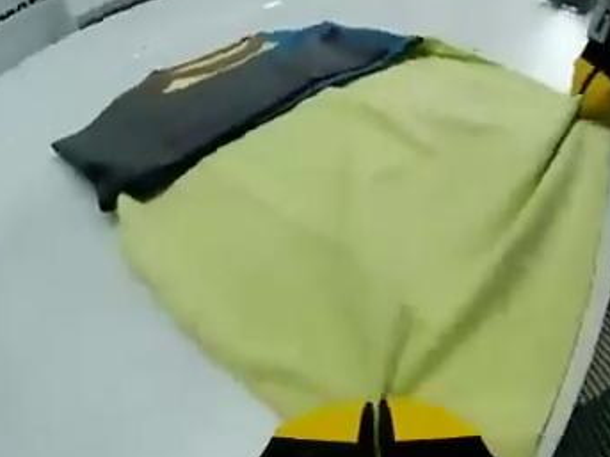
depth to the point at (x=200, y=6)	25.7 inches
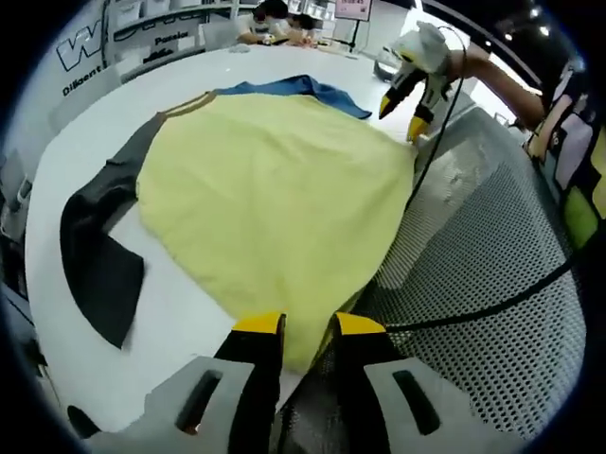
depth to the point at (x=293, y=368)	4.6 inches
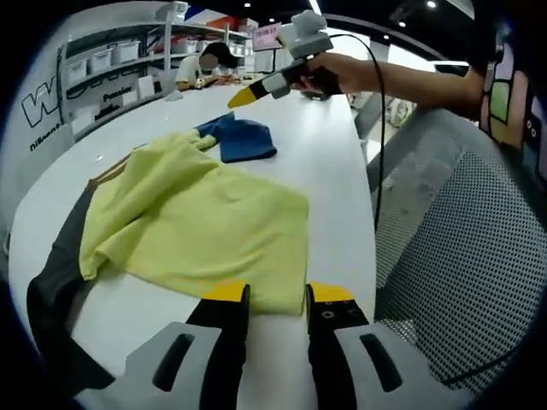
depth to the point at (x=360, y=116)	39.4 inches
